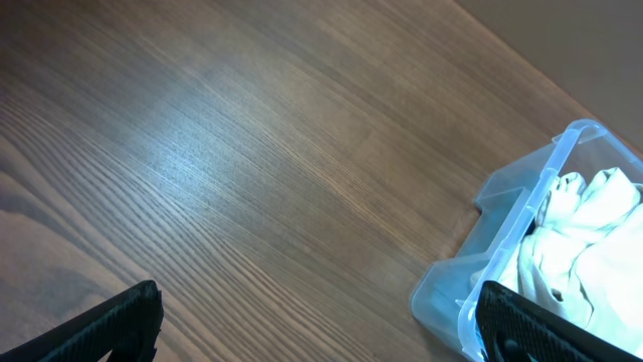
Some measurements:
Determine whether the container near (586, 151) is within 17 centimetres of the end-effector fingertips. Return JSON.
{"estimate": false}
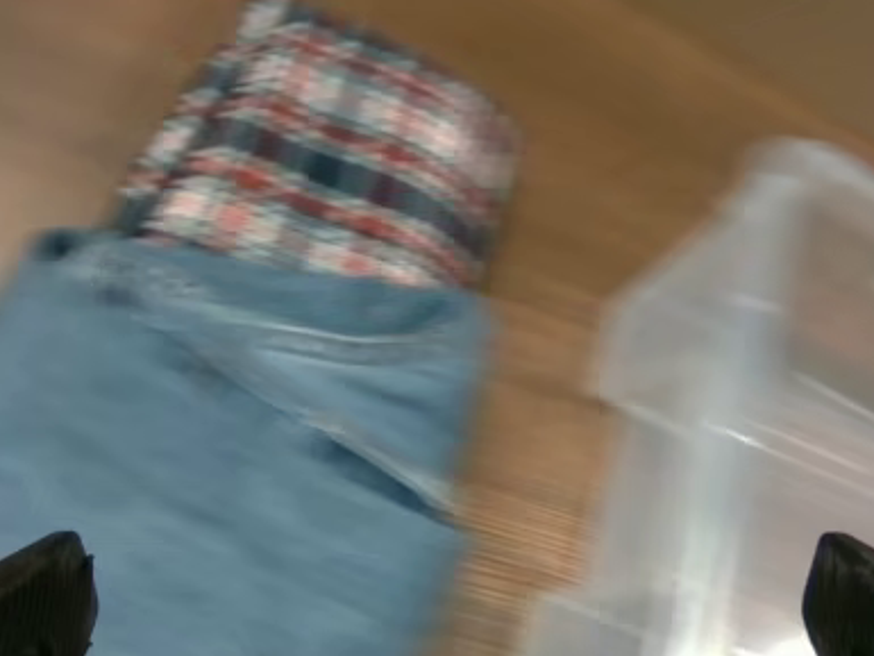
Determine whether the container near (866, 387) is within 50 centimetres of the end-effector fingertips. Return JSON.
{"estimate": true}
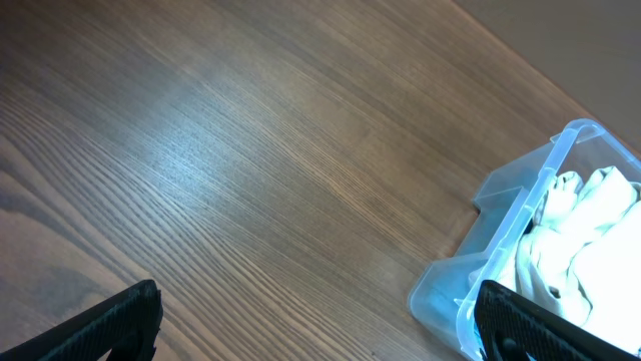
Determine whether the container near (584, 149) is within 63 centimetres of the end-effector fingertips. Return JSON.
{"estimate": true}
